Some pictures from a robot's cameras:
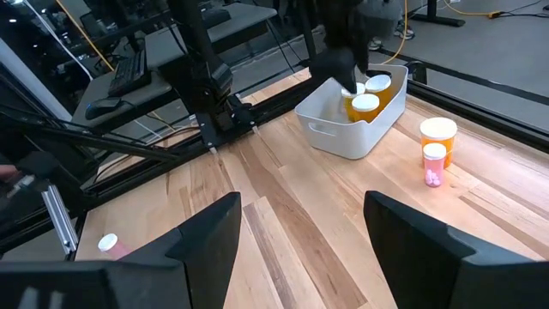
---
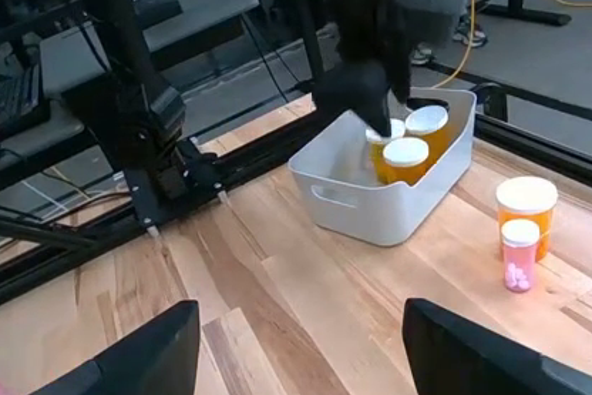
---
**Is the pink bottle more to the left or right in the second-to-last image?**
right

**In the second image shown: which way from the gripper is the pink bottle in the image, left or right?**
right

